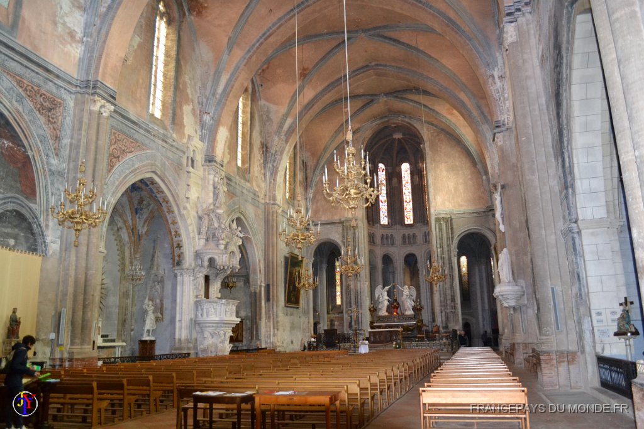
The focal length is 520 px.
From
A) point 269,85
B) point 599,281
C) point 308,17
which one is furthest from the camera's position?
point 269,85

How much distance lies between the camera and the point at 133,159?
14.5 metres

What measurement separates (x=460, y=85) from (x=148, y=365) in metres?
17.5

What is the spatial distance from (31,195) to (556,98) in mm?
10851

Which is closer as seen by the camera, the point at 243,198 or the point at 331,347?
the point at 243,198

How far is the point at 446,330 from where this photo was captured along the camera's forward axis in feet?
91.3

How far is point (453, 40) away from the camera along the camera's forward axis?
18078mm

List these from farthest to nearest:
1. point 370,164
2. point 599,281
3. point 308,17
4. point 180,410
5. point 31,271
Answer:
1. point 370,164
2. point 308,17
3. point 31,271
4. point 599,281
5. point 180,410

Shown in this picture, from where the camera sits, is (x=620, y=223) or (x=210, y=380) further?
(x=620, y=223)

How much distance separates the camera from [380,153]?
36.0 metres

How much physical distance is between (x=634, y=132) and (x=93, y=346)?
11.7 m

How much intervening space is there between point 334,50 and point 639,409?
2018cm

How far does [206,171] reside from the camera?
1820cm

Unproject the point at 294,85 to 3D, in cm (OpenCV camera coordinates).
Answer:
(-125, -589, 2356)

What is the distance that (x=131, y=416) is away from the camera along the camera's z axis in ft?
23.5

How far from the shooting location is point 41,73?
11688 mm

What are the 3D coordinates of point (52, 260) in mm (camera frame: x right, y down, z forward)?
(-5984, 1033, 11453)

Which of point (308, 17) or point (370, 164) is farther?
point (370, 164)

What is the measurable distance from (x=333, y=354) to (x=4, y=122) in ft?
36.7

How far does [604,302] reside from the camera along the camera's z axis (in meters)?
8.64

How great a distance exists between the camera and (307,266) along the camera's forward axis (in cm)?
2834

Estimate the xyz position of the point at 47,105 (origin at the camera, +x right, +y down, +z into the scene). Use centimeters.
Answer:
(-629, -249, 1181)

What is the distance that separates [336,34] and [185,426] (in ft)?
62.5
